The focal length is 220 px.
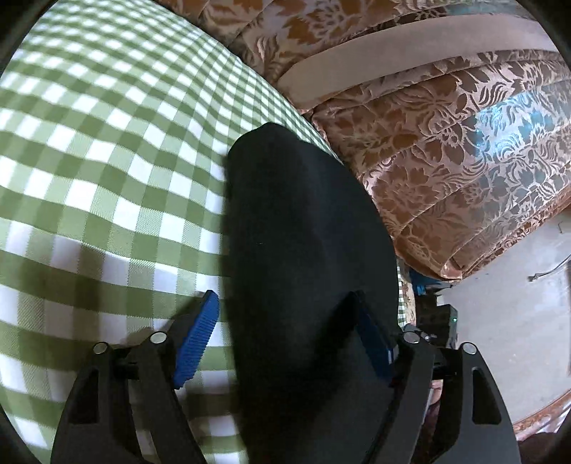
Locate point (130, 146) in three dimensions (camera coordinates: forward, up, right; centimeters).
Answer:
(9.7, 5.3, -9.0)

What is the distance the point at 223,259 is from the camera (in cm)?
13.7

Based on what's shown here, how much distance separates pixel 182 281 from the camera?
0.11 metres

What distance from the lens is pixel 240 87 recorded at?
0.23m

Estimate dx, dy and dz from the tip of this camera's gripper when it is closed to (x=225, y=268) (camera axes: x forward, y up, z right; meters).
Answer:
(0.006, 0.016, -0.039)

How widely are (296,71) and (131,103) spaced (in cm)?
31.0

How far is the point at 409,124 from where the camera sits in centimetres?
35.5

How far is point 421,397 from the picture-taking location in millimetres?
42

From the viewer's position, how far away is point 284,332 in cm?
10.3

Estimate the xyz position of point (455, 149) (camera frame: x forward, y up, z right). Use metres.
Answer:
(0.377, 0.213, 0.403)

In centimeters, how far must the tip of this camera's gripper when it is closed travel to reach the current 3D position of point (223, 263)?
4.4

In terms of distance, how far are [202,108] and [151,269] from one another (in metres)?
0.14

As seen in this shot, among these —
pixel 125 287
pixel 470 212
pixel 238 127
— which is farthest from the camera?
pixel 470 212

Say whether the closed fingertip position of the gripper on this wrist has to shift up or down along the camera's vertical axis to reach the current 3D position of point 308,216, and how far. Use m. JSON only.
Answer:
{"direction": "up", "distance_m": 0.048}

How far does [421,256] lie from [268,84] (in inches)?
26.94

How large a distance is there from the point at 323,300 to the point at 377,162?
46.4 cm

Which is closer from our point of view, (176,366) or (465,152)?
(176,366)

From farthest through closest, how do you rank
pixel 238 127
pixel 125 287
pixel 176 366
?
1. pixel 238 127
2. pixel 125 287
3. pixel 176 366

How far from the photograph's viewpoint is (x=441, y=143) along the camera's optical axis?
0.39 metres

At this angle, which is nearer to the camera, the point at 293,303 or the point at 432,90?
the point at 293,303

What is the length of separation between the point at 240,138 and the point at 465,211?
2.078 feet

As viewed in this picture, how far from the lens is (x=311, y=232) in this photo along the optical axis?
129mm

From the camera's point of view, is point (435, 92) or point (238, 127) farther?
point (435, 92)

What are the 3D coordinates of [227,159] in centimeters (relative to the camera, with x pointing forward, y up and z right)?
(16.6, 6.5, -4.7)

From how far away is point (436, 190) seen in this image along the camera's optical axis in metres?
0.47

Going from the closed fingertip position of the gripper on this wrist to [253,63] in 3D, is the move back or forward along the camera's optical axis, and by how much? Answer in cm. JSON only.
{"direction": "forward", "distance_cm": 15.7}

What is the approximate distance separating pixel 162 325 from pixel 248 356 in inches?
1.91
